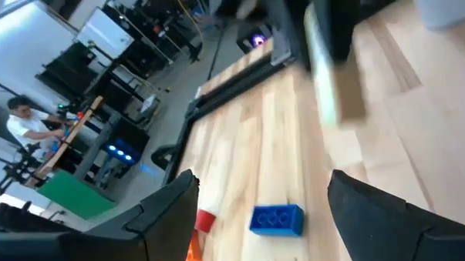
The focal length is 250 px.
lateral and vertical TCP move to the blue brick near (277, 220):
0.035 metres right, 0.138 metres down
the orange block near (194, 258) forward distance from tips along the gripper's pointing direction:
0.186 metres
the orange block near (194, 258) side relative to gripper (left/right):
left
